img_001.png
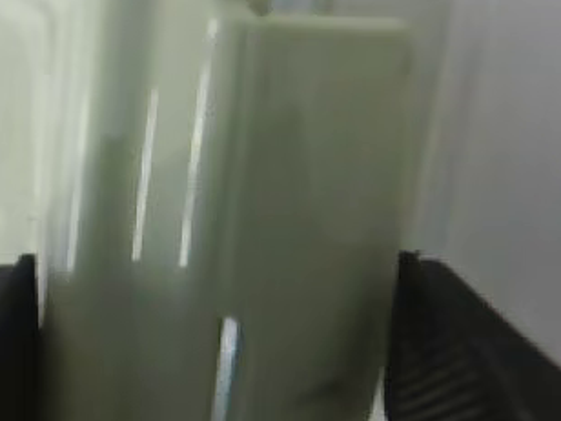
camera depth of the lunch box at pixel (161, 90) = 90 mm.
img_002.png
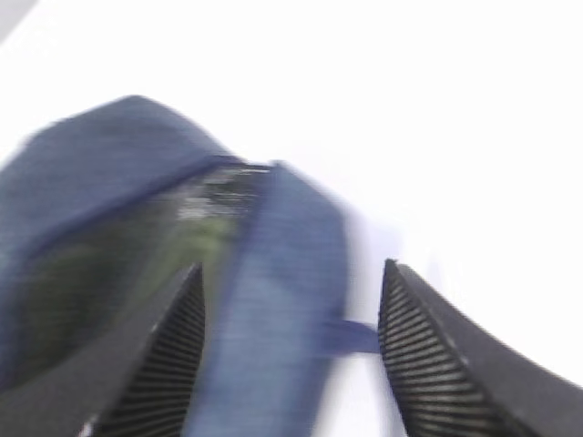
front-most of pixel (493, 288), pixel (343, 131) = Pixel (493, 288).
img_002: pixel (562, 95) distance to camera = 304 mm.
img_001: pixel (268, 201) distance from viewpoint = 91 mm.
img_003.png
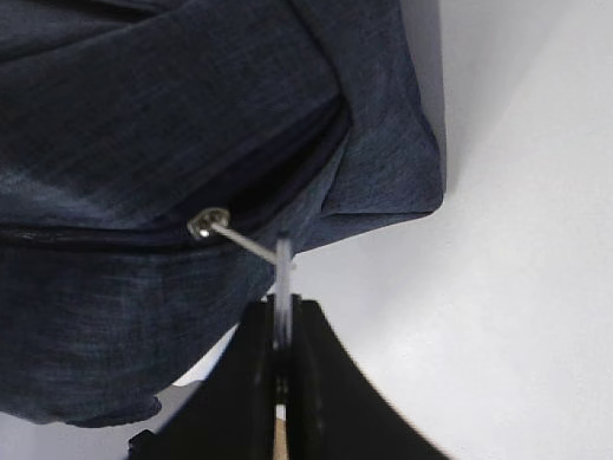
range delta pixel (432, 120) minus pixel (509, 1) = 38 mm.
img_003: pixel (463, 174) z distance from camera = 248 mm.
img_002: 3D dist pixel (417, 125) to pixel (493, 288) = 138 mm.
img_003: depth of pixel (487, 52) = 222 mm.
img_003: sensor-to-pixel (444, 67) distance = 235 mm.
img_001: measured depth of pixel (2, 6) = 126 mm.
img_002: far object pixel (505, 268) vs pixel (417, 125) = Pixel (417, 125).
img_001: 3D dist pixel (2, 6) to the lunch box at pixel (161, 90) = 49 mm.
